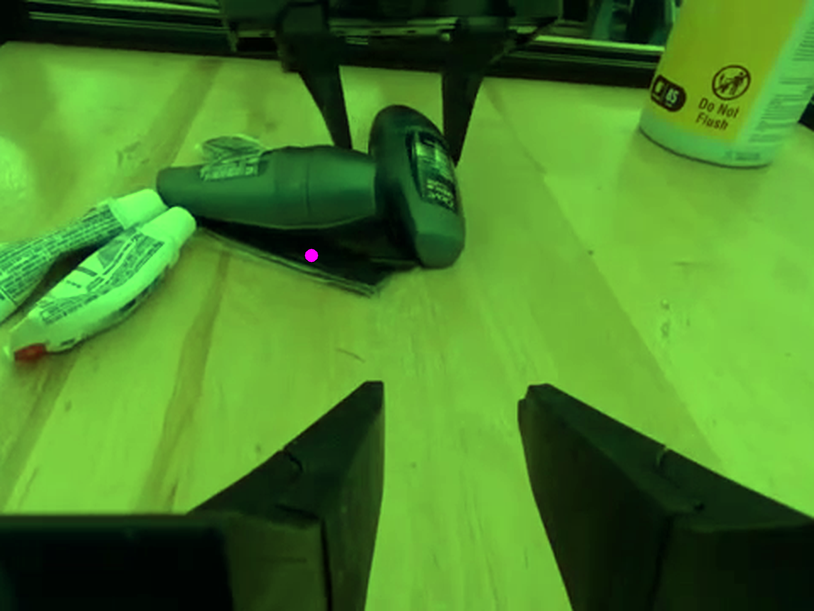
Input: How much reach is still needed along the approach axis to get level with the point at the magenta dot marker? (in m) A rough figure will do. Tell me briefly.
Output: Roughly 0.16 m ahead of the tips.
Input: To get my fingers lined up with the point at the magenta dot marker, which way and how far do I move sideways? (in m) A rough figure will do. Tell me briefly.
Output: About 0.05 m to the left.
